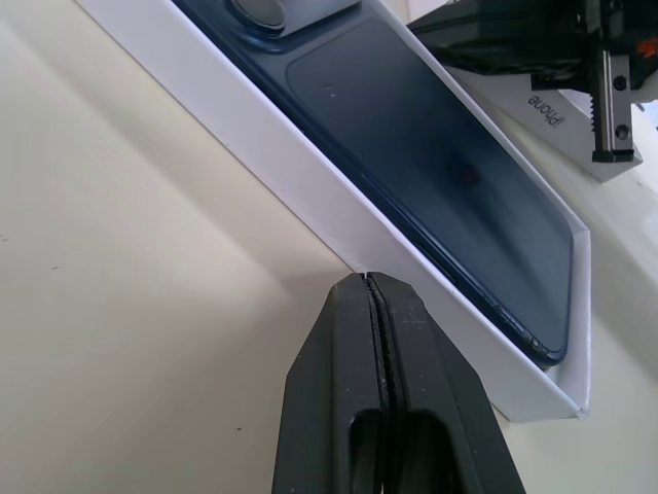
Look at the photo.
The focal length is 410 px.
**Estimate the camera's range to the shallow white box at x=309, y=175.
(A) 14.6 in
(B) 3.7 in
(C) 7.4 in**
(B) 3.7 in

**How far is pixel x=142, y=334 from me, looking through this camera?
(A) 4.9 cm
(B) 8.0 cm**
(B) 8.0 cm

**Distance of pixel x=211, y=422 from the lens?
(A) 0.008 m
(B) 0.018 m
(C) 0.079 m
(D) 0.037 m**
(C) 0.079 m

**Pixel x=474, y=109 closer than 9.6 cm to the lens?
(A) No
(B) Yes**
(A) No

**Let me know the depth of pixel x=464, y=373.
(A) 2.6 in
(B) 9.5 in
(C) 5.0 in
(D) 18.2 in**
(A) 2.6 in

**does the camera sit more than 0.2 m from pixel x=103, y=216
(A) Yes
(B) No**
(B) No

